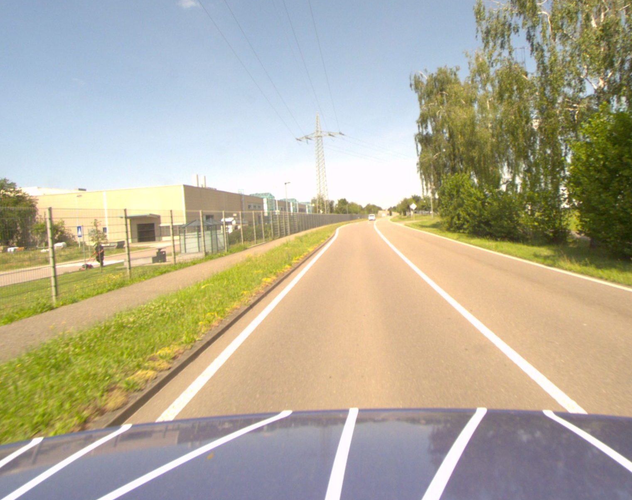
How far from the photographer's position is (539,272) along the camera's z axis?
9369 millimetres

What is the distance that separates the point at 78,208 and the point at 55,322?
8045cm

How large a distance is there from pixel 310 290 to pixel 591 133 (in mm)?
9052

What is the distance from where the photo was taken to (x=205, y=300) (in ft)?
24.8

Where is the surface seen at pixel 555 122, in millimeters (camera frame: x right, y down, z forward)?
(8295, -4378, 11890)

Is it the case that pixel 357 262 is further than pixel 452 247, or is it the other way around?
pixel 452 247

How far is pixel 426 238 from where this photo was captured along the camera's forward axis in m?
22.7

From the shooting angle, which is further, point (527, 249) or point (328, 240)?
point (328, 240)

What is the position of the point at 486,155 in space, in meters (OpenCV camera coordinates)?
(9.57, -5.20, 19.72)

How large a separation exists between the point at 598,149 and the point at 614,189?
1222mm

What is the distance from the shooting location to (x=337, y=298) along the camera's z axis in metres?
7.81

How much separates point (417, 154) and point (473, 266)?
86.9 ft

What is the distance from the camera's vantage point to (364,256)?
1497cm

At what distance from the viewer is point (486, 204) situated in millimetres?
20493

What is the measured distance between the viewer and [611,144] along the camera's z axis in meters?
9.44

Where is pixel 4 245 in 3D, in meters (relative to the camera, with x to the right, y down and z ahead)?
(-5.55, -0.12, 7.51)

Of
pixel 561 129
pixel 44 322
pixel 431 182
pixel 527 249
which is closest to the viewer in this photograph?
pixel 44 322

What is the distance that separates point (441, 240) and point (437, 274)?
11698 mm

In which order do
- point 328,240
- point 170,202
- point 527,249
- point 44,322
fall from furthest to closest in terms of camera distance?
point 170,202, point 328,240, point 527,249, point 44,322

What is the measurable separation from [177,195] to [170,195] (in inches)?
51.0

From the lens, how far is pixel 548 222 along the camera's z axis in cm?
1427

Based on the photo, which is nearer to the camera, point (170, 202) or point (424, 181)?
point (424, 181)

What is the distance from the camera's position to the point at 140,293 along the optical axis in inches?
385
